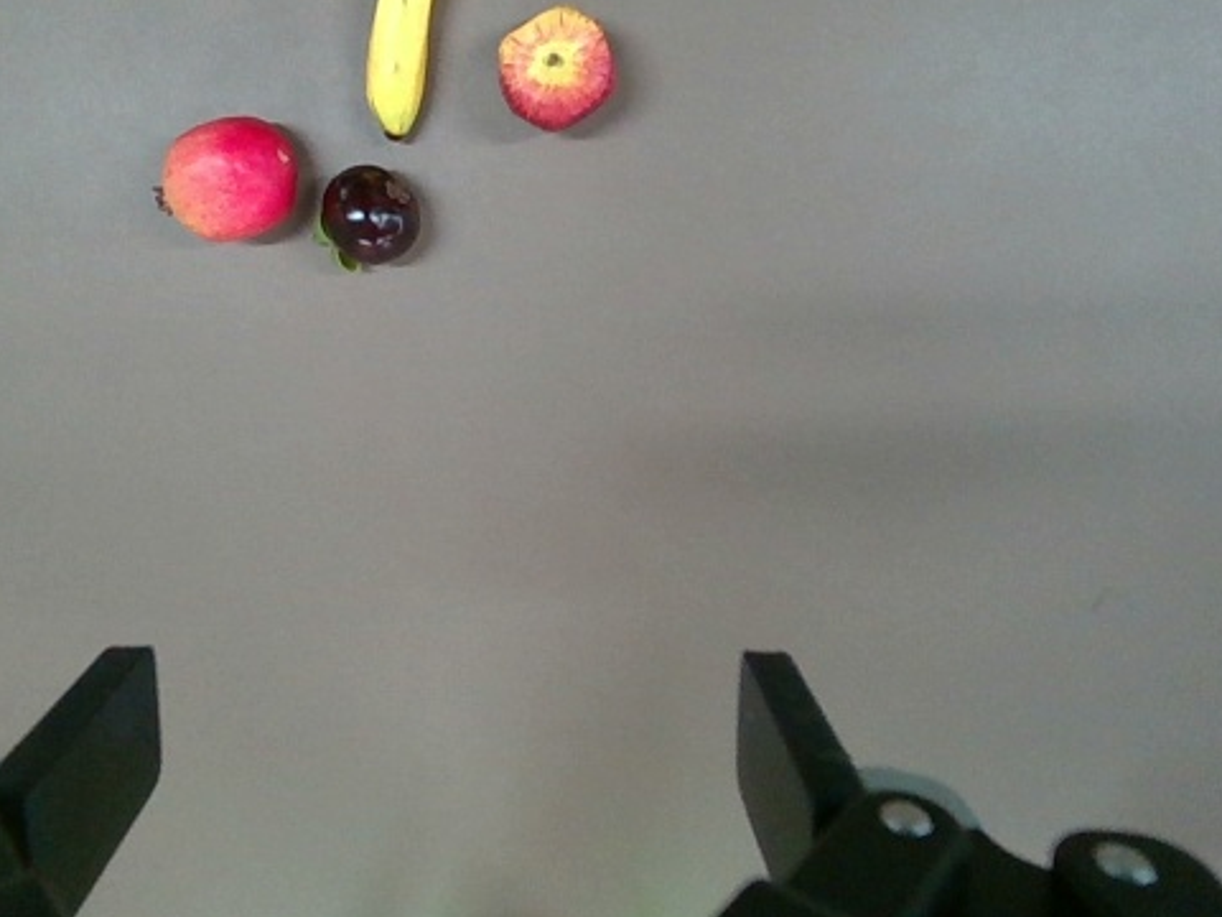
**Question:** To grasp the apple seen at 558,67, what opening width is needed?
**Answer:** 6.7 cm

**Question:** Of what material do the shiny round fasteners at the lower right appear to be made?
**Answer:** The fasteners appear to be made of metal.

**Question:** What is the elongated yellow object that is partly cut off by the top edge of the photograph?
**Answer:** The elongated yellow object is a banana.

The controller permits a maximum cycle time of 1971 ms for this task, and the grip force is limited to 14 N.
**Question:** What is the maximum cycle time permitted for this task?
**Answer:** 1971 ms

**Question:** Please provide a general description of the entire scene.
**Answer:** Four pieces of produce, namely a pomegranate, a banana, a mangosteen-like dark purple item and a red and yellow apple, rest on a plain grey surface towards the upper left and top of the view. The two dark fingers of a gripper are visible along the bottom edge, and the remainder of the surface is largely empty.

